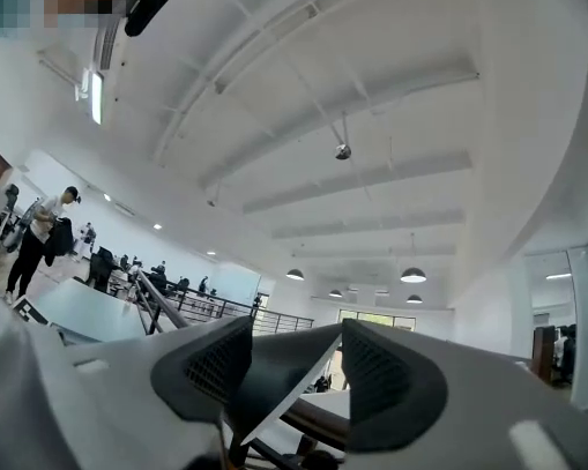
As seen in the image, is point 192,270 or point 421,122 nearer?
point 421,122

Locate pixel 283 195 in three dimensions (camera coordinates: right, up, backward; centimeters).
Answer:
(-28.5, 107.3, -468.0)

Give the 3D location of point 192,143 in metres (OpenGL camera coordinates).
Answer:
(-2.277, 2.046, -3.327)

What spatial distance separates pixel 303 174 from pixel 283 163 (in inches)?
20.39

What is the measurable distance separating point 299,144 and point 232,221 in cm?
347.9

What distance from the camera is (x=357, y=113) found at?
2220mm

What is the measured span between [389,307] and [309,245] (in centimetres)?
392.5

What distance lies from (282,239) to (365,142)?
4.299 meters

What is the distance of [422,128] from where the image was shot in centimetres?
212.1

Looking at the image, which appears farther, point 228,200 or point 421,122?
point 228,200

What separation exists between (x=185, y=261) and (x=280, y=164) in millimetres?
4892

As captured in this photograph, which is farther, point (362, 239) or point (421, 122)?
point (362, 239)

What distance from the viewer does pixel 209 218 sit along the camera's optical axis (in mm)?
5034

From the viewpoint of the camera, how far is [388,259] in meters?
5.392

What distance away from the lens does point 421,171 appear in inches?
107.63

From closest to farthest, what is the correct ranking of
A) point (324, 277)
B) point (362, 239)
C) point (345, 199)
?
point (345, 199) < point (362, 239) < point (324, 277)

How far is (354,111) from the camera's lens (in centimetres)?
209.5

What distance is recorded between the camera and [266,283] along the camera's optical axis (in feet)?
21.747

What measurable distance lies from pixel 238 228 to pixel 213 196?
4.242 ft

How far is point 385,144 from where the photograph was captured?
2.615 m

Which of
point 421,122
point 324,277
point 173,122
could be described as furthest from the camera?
point 324,277

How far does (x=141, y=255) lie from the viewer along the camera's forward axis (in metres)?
5.054

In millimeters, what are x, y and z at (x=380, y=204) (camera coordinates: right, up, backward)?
(2088, 724, -3926)
